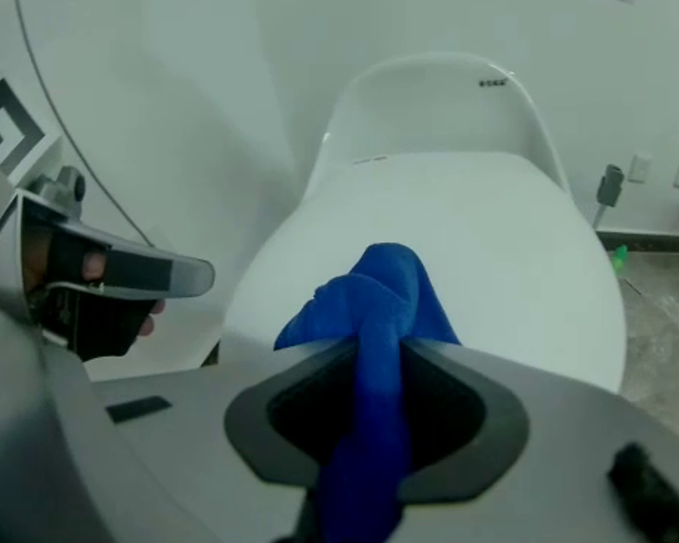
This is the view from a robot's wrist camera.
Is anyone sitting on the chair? No, nobody is sitting on the chair.
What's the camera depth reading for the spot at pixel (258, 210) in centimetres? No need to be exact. 75 cm
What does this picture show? A gripper holds a blue cloth over the seat of a white chair near a pale wall, with a hand on another handheld device at the left.
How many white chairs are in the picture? One white chair.
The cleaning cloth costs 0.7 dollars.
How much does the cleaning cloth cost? The cleaning cloth costs 0.7 dollars.
